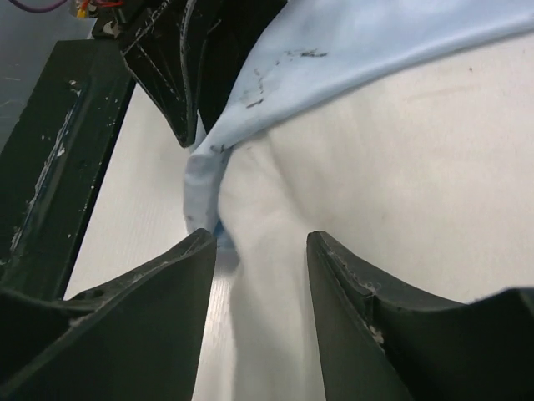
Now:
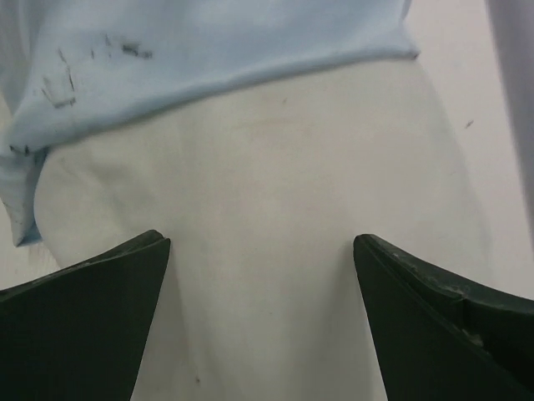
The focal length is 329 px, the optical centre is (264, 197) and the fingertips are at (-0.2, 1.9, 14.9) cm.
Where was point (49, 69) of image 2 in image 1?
[247, 83]
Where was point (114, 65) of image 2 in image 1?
[294, 68]
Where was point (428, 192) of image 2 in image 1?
out of view
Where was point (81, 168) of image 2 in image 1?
[262, 154]
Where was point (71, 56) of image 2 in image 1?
[263, 70]
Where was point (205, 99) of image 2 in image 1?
[379, 80]
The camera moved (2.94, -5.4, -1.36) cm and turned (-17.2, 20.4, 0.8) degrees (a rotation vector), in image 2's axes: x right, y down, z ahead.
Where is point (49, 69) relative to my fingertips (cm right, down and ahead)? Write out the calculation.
Match in image 1: (247, 83)
Lens distortion: small
With the camera's turn undone = (247, 83) rotated by (17.2, -20.4, -0.8) degrees = (103, -64)
Disparity in y = -64 - 69 = -133 px
Pixels from centre = -64 - 197 = -261 px
Depth = (focal length · move down - pixels from centre · move ahead) / disparity = (329 · (-5.4) - (-261) · (-1.36)) / (-133) = (-1776.6 - 354.96) / (-133) = -2131.56 / (-133) = 16.0 cm
Right of the camera ≈ -10.6 cm
Down from the camera ≈ -6.4 cm
From the fingertips = (right, down, depth) - fingertips = (-10.6, -6.4, 16.0) - (-0.2, 1.9, 14.9) = (-10.4, -8.3, 1.1) cm
Between the fingers? no
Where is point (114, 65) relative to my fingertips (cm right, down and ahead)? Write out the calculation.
Match in image 1: (294, 68)
Lens distortion: small
With the camera's turn undone = (294, 68) rotated by (17.2, -20.4, -0.8) degrees = (165, -74)
Disparity in y = -74 - 65 = -139 px
Pixels from centre = -74 - 197 = -271 px
Depth = (focal length · move down - pixels from centre · move ahead) / disparity = (329 · (-5.4) - (-271) · (-1.36)) / (-139) = (-1776.6 - 368.56) / (-139) = -2145.16 / (-139) = 15.4 cm
Right of the camera ≈ -7.2 cm
Down from the camera ≈ -6.3 cm
From the fingertips = (right, down, depth) - fingertips = (-7.2, -6.3, 15.4) - (-0.2, 1.9, 14.9) = (-7.0, -8.2, 0.5) cm
Between the fingers? no
